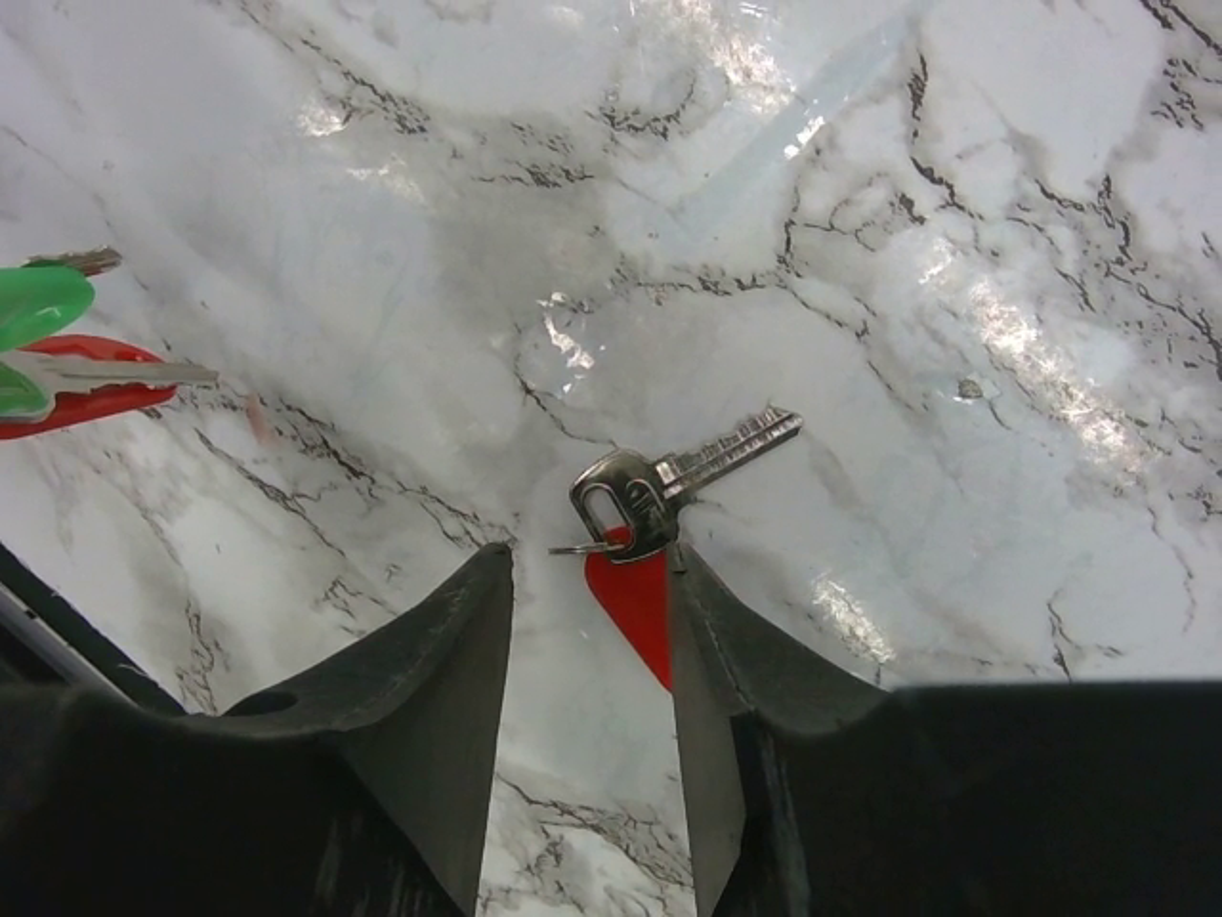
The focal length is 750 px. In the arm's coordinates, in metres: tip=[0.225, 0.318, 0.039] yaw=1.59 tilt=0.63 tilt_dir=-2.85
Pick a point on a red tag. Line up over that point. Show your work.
Red tag: at (631, 591)
Going straight down, the gripper lands at: (610, 520)
Error right in the image ≈ 0.004 m
Error up in the image ≈ -0.017 m
Image right, in the arm's axes = (cos(yaw), sin(yaw)) = (cos(1.59), sin(1.59)) = (-0.019, 1.000)
Image up, in the arm's axes = (-sin(yaw), cos(yaw)) = (-1.000, -0.019)
Move = error right × image right + error up × image up = 0.004 × (-0.019, 1.000) + (-0.017) × (-1.000, -0.019) = (0.017, 0.004) m
Target = tip + move = (0.225, 0.318) + (0.017, 0.004) = (0.242, 0.322) m
Length of the move = √(0.017² + 0.004²) = 0.017 m
Lined up already (within 0.02 m)? 0.017 < 0.02, so yes
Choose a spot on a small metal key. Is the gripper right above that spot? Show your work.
Small metal key: at (646, 491)
Going straight down, the gripper lands at: (610, 520)
Error right in the image ≈ 0.008 m
Error up in the image ≈ 0.008 m
Image right, in the arm's axes = (cos(yaw), sin(yaw)) = (cos(1.59), sin(1.59)) = (-0.019, 1.000)
Image up, in the arm's axes = (-sin(yaw), cos(yaw)) = (-1.000, -0.019)
Move = error right × image right + error up × image up = 0.008 × (-0.019, 1.000) + 0.008 × (-1.000, -0.019) = (-0.008, 0.008) m
Target = tip + move = (0.225, 0.318) + (-0.008, 0.008) = (0.217, 0.326) m
Length of the move = √((-0.008)² + 0.008²) = 0.011 m
Lined up (within 0.02 m)? 0.011 < 0.02, so yes
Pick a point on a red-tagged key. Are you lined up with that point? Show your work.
Red-tagged key: at (73, 409)
Going straight down, the gripper lands at: (610, 520)
Error right in the image ≈ -0.080 m
Error up in the image ≈ 0.036 m
Image right, in the arm's axes = (cos(yaw), sin(yaw)) = (cos(1.59), sin(1.59)) = (-0.019, 1.000)
Image up, in the arm's axes = (-sin(yaw), cos(yaw)) = (-1.000, -0.019)
Move = error right × image right + error up × image up = -0.080 × (-0.019, 1.000) + 0.036 × (-1.000, -0.019) = (-0.034, -0.081) m
Target = tip + move = (0.225, 0.318) + (-0.034, -0.081) = (0.191, 0.237) m
Length of the move = √((-0.034)² + (-0.081)²) = 0.088 m
Lined up (within 0.02 m)? 0.088 ≥ 0.02, so no
